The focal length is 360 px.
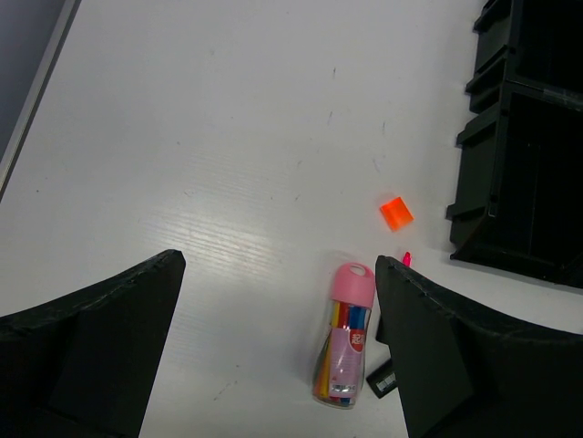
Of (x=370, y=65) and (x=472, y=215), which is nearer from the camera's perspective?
(x=472, y=215)

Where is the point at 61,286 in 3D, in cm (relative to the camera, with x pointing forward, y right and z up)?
(34.9, -22.7, -6.3)

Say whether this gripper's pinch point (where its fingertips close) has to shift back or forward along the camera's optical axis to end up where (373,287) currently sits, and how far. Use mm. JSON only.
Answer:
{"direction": "forward", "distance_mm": 204}

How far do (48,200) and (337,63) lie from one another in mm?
349

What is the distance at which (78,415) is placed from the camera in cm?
8.1

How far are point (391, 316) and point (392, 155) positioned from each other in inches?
12.49

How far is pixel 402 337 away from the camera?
0.113 metres

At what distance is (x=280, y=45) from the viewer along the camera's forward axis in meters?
0.417

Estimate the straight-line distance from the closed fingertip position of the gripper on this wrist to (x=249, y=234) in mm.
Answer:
232

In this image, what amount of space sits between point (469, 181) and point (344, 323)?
20.4 cm

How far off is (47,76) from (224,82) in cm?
19.1

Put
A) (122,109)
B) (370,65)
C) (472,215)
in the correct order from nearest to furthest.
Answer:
1. (472,215)
2. (122,109)
3. (370,65)

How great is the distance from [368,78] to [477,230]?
8.48 inches

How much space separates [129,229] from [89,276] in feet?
0.196

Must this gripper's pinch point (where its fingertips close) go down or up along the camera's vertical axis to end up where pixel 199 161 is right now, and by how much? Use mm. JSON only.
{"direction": "up", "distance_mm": 81}

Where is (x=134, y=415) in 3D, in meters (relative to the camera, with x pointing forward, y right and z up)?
(0.108, -0.048, -0.059)

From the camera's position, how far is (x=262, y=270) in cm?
37.4

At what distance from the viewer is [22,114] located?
38.0 centimetres

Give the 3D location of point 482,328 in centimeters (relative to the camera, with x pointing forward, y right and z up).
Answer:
(7.1, 3.8, -2.1)

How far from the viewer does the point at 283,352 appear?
1.192 feet

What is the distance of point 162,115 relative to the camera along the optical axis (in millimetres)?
387

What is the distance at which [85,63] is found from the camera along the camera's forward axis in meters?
0.386

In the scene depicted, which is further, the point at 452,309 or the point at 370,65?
the point at 370,65

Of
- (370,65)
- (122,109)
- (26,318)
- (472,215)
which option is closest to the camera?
(26,318)

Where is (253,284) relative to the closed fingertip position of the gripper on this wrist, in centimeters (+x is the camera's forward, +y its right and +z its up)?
(22.1, -3.3, -4.7)

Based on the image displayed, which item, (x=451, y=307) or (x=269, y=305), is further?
(x=269, y=305)

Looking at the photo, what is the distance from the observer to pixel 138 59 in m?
0.394
